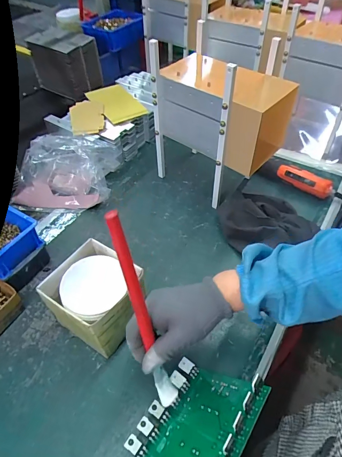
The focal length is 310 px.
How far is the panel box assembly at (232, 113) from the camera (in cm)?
59.7
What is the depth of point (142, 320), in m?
0.326
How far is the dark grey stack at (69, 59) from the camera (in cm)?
98.5
